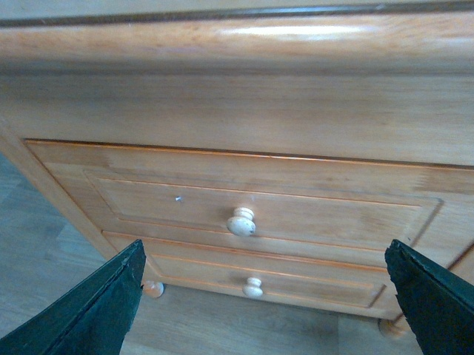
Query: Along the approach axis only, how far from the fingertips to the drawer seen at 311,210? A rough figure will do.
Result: Approx. 12 centimetres
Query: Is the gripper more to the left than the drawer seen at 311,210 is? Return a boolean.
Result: True
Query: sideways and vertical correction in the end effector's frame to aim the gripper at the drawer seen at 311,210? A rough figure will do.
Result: 5 centimetres to the right, 7 centimetres down
